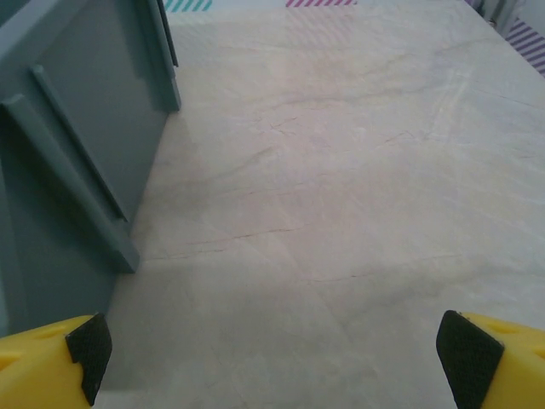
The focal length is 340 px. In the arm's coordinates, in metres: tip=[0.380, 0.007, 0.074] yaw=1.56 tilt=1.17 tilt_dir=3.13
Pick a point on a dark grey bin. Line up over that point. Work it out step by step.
Dark grey bin: pixel (77, 162)
Where the gripper would land: (274, 386)
Gap right in the picture ≈ -0.072 m
Gap up in the picture ≈ 0.058 m
Picture right, in the arm's axes = (cos(yaw), sin(yaw)) = (cos(1.56), sin(1.56)) = (0.011, 1.000)
Picture up, in the arm's axes = (-sin(yaw), cos(yaw)) = (-1.000, 0.011)
Move = gap right × picture right + gap up × picture up = -0.072 × (0.011, 1.000) + 0.058 × (-1.000, 0.011) = (-0.059, -0.071) m
Target = tip + move = (0.380, 0.007) + (-0.059, -0.071) = (0.321, -0.064) m
Length of the move = √((-0.059)² + (-0.071)²) = 0.092 m
Lined up already (within 0.02 m)? 0.092 ≥ 0.02, so no
